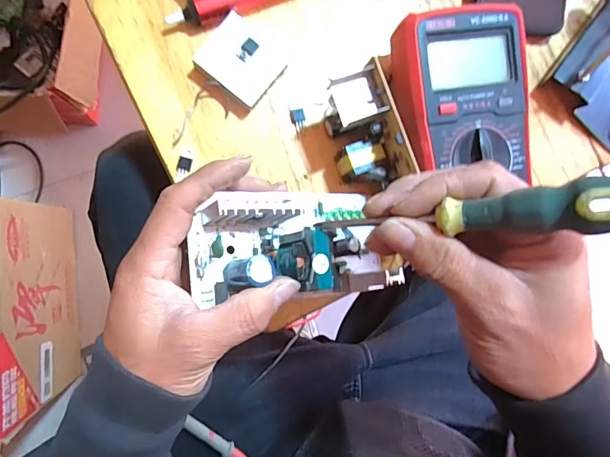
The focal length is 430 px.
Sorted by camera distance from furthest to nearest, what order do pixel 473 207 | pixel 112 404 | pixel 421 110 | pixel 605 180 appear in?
1. pixel 421 110
2. pixel 112 404
3. pixel 473 207
4. pixel 605 180

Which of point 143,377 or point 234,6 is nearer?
point 143,377

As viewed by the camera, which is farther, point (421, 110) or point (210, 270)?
point (421, 110)

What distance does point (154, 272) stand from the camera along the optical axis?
231 mm

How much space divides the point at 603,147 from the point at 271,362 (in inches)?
13.82

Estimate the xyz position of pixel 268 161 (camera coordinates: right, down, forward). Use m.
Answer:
(-0.028, -0.052, 0.329)

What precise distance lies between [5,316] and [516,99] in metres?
0.63

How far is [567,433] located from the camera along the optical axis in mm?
220

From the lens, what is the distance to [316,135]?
1.094 ft

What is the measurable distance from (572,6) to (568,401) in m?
0.33

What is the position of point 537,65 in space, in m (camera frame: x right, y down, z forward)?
(0.197, -0.138, 0.363)

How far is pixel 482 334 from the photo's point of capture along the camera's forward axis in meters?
0.21

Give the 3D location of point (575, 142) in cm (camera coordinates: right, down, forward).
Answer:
(22.8, -7.2, 36.2)

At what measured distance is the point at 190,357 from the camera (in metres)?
0.22

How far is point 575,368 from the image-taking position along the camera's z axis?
204mm

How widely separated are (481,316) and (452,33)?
0.20 metres

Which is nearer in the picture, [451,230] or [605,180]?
[605,180]

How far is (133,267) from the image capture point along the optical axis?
0.751ft

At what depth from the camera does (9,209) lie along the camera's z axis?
57.4 centimetres

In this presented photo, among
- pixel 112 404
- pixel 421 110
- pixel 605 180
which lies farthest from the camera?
pixel 421 110

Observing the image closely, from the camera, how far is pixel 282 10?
1.087 ft

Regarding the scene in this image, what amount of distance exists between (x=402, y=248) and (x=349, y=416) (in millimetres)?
238

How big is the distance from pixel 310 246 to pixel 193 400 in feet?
0.34
